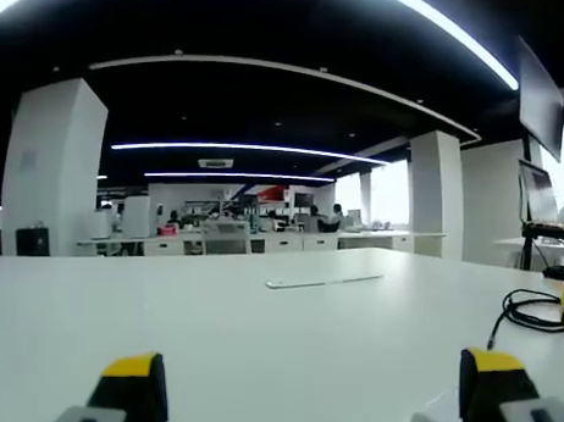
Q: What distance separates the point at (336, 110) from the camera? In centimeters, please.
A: 390.3 cm.
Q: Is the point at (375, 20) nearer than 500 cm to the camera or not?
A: Yes.
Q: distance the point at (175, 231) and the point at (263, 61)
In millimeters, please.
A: 2230 mm.
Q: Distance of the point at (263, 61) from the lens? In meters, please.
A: 2.521 m.
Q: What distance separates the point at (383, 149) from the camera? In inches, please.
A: 208.1 in.
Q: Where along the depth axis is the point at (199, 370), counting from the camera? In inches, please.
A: 8.2 in.
